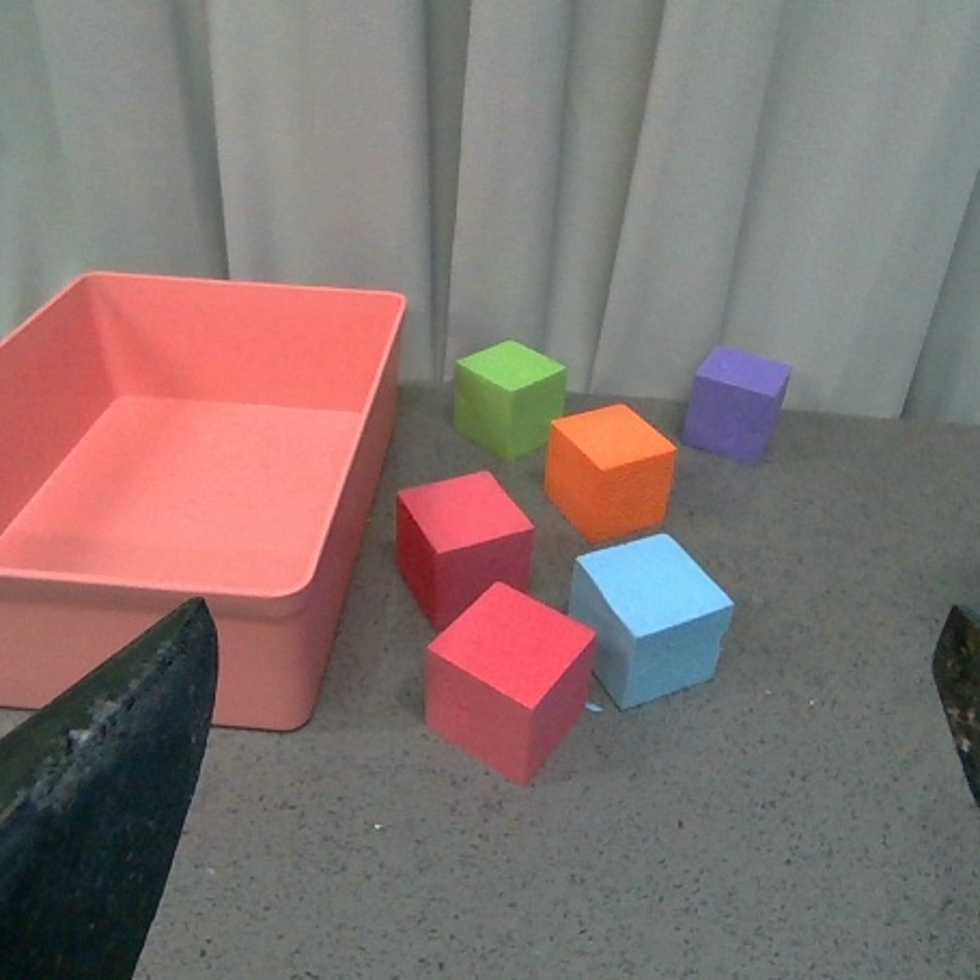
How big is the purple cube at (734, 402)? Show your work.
Real size ≈ 8.0 cm
Edges: (720, 452), (749, 353)
Size in pixels = sqrt((749 - 720)^2 + (452 - 353)^2) = 103 px
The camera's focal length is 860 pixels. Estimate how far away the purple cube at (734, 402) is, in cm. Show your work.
Depth = focal length * real size / size in pixels = 860 * 8.0 / 103 = 66.8 cm
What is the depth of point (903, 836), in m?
0.394
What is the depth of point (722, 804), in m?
0.404
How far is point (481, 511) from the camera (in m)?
0.487
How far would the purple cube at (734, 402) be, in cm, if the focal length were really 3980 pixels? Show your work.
Depth = focal length * real size / size in pixels = 3980 * 8.0 / 103 = 309.1 cm
